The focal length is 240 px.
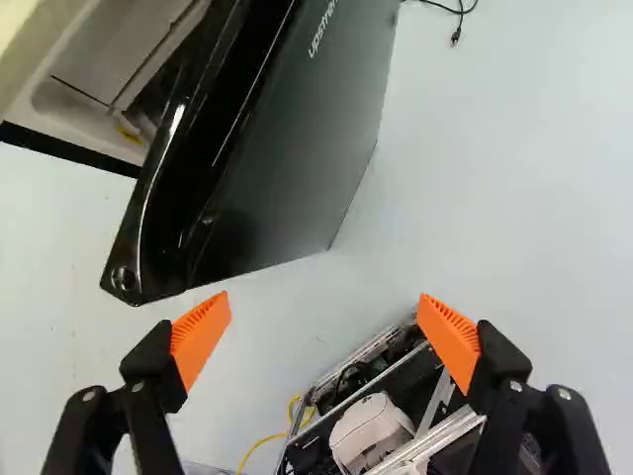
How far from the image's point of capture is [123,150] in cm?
27.7

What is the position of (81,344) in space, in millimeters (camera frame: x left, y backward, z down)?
(1102, -1031, 432)

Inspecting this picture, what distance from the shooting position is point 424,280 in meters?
0.886

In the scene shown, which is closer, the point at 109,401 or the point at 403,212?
the point at 109,401

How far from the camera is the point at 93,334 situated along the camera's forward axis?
1021 mm

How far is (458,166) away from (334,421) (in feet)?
3.021

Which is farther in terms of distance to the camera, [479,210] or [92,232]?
[92,232]

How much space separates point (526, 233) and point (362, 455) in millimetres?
883

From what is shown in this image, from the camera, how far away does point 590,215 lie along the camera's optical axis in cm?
81.3

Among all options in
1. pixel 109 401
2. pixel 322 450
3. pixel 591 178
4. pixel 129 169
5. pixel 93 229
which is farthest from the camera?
pixel 93 229

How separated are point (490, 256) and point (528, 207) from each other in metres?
0.222

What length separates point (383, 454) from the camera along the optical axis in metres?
0.455

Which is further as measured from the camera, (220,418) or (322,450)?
(220,418)

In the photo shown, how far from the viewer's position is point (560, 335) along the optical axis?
82.5 centimetres

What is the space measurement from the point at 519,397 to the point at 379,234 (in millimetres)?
824

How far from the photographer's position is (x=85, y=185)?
3.367 feet

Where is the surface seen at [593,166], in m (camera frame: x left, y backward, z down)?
(-0.949, -0.809, -0.292)

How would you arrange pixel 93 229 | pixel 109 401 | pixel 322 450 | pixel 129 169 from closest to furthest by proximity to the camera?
pixel 109 401 → pixel 129 169 → pixel 322 450 → pixel 93 229

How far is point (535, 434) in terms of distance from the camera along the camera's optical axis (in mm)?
101

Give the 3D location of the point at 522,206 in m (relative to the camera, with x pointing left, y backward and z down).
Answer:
(-0.706, -0.844, -0.153)

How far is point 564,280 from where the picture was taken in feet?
2.708

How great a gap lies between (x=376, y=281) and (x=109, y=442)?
857 mm

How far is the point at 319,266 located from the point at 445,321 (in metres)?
0.771
